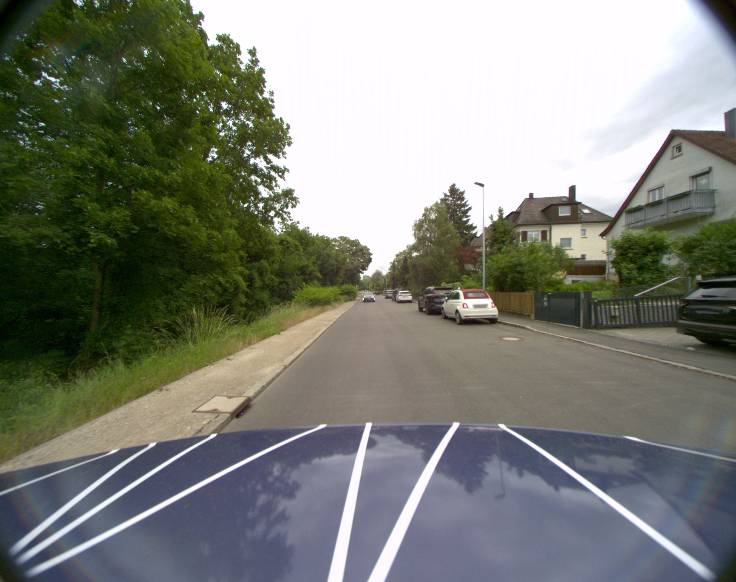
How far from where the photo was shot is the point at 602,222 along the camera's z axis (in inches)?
1077

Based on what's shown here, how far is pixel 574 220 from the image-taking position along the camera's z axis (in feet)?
92.2

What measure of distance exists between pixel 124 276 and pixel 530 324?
14.6 metres

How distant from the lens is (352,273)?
7198 centimetres

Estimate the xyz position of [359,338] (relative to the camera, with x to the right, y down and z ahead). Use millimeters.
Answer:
(-348, 1580, 9259)

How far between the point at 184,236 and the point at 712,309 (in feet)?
41.0

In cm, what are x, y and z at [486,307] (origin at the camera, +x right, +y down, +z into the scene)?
(478, 57, 1057)

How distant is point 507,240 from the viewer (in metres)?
18.5

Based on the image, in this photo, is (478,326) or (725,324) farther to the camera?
(478,326)

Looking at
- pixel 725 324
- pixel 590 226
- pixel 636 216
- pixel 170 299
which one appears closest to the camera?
pixel 725 324

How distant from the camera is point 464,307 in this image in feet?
34.9

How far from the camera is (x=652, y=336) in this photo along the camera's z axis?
25.2 ft

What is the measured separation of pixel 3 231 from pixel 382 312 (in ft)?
56.4

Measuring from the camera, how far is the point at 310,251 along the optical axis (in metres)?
32.5

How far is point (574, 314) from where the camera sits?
8.85 metres

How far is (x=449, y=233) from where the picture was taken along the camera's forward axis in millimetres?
43280

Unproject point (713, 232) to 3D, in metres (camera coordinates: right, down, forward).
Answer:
(13.93, -2.49, 10.48)

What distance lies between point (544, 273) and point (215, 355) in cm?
1247

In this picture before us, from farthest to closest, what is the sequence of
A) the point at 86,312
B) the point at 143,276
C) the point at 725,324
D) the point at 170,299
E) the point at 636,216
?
the point at 636,216 → the point at 170,299 → the point at 86,312 → the point at 143,276 → the point at 725,324

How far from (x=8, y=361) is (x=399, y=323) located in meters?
12.8

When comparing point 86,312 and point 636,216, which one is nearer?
point 86,312

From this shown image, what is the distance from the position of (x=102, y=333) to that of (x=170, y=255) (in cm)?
307

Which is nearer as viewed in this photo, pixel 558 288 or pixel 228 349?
pixel 228 349
